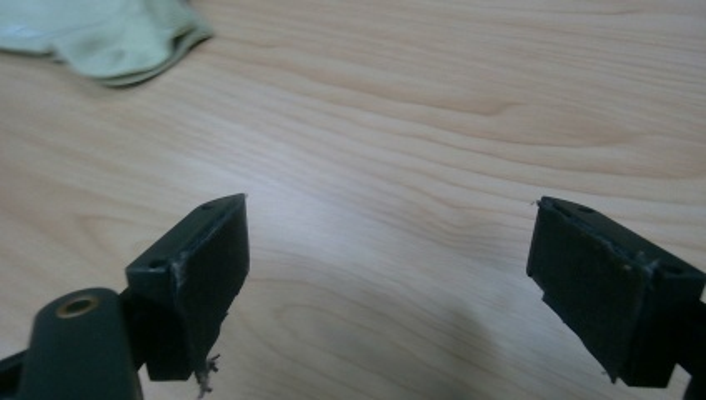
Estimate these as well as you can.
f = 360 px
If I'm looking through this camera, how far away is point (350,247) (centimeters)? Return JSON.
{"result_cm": 13.8}
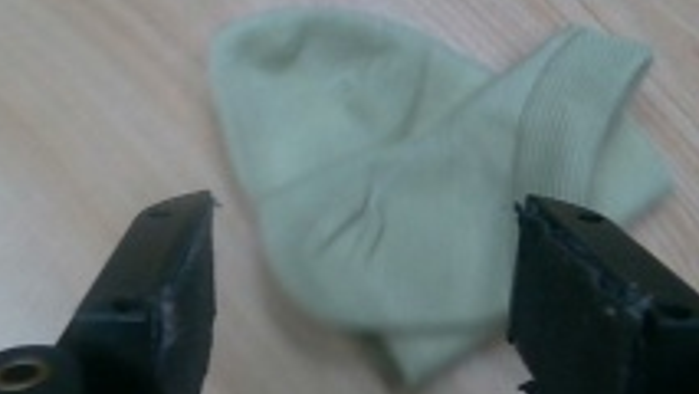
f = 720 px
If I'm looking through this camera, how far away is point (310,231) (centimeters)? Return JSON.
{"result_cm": 16.5}
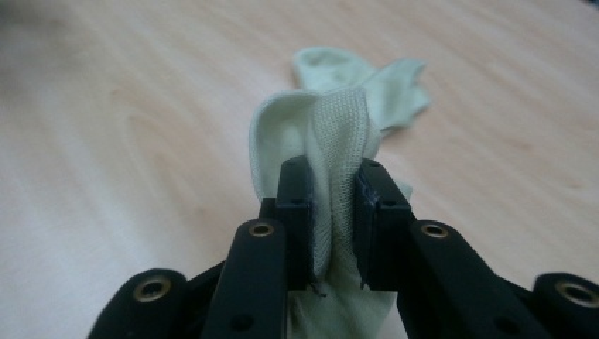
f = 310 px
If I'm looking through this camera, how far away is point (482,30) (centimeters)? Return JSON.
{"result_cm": 31.2}
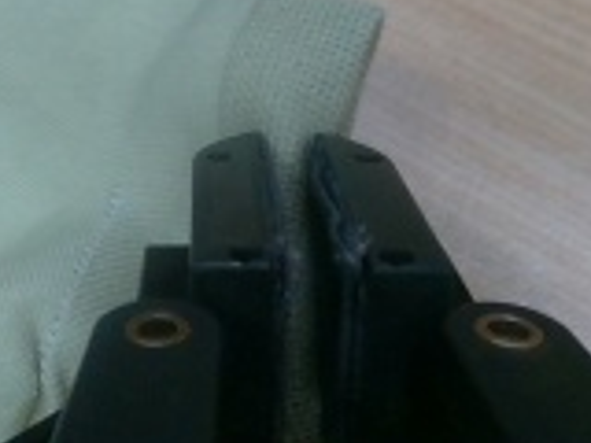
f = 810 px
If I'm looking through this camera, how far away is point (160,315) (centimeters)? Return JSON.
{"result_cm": 7.2}
